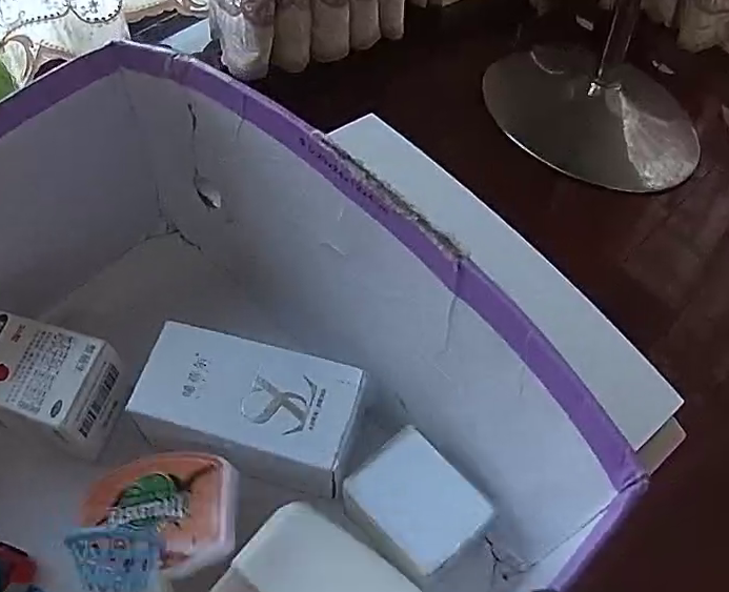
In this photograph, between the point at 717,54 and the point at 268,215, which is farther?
the point at 717,54

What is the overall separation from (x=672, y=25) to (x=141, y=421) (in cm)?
147.9

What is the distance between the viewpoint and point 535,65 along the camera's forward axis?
1.24m

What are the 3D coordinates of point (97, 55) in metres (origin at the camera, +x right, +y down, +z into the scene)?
(-0.101, -0.099, 0.229)

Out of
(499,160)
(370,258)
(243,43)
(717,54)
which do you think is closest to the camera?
(370,258)

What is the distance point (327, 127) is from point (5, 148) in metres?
0.92

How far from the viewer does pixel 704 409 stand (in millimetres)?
854

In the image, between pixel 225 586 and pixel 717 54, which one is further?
pixel 717 54

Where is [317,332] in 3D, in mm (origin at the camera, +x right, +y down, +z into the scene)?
(-20, 15, 269)

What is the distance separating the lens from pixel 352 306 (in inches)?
9.10

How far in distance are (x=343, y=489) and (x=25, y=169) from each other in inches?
6.99

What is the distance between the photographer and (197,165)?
26.7 cm

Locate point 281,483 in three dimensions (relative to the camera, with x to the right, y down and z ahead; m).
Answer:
(-0.031, 0.070, 0.233)

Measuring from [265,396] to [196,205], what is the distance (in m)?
0.11

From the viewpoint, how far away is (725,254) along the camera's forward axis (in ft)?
3.38

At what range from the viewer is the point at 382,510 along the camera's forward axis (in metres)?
0.21

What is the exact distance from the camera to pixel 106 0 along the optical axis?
89.0cm

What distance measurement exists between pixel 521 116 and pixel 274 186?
100.6 cm

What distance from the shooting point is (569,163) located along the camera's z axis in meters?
1.08

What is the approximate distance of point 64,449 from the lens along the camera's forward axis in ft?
0.80

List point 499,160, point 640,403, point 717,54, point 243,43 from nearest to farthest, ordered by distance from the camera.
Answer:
1. point 640,403
2. point 243,43
3. point 499,160
4. point 717,54

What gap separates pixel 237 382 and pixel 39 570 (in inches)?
4.47

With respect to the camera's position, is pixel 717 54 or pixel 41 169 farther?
pixel 717 54
